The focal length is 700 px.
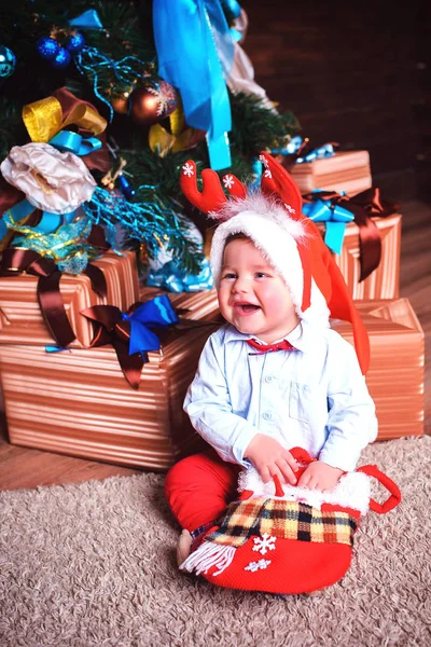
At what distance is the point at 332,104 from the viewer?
307 centimetres

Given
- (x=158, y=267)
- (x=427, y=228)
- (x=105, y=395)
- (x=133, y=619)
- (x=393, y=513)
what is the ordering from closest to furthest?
(x=133, y=619), (x=393, y=513), (x=105, y=395), (x=158, y=267), (x=427, y=228)

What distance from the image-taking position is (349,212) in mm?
1646

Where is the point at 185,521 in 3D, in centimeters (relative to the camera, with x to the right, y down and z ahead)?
(-5, 32, 114)

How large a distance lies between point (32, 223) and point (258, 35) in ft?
5.74

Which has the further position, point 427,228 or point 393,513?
point 427,228

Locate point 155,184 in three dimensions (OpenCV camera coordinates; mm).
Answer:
(-124, -286, 1450)

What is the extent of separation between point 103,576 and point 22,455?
0.49 meters

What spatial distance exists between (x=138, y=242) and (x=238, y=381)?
528 mm

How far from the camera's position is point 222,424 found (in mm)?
1138

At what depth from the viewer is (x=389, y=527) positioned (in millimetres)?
1137

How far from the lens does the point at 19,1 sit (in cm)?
129

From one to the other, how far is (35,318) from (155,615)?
0.65 metres

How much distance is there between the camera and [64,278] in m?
1.35

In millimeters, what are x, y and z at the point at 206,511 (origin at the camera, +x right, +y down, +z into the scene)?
(-15, 304, 1134)

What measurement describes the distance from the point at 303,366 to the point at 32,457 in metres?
0.66

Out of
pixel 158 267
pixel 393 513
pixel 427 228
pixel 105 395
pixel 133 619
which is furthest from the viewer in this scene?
pixel 427 228

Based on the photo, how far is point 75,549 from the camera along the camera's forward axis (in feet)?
3.74

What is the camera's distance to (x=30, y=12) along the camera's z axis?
4.33 feet

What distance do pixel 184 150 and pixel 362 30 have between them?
1.94 meters

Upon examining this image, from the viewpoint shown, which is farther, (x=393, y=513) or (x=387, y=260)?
(x=387, y=260)

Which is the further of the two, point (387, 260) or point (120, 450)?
point (387, 260)

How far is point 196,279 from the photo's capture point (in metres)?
1.64
